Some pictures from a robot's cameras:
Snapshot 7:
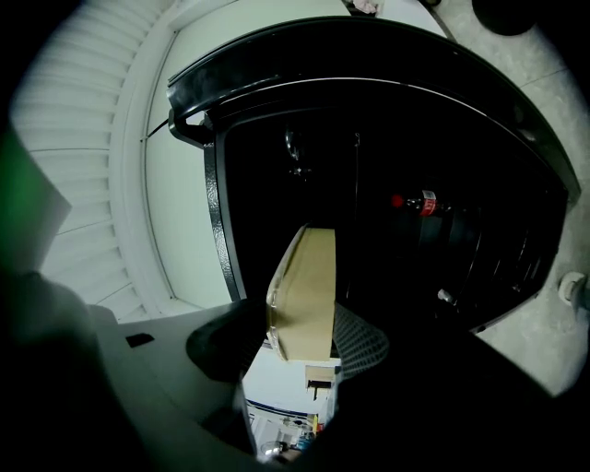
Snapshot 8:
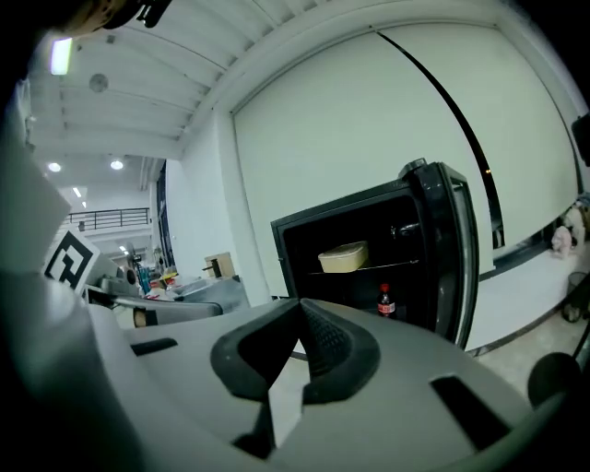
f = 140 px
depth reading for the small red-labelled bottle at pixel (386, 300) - 39.0 centimetres
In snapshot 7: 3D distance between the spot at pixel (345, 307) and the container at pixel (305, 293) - 3.0 centimetres
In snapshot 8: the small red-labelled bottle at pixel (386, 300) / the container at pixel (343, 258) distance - 25.0 centimetres
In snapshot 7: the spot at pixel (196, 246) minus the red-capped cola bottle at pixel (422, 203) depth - 72.8 centimetres
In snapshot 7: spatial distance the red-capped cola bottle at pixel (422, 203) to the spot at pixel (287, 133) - 28.9 centimetres
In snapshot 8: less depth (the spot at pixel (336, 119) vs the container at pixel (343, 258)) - The container at pixel (343, 258)
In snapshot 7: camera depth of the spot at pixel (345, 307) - 7.7 centimetres
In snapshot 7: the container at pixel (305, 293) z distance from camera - 9.6 centimetres
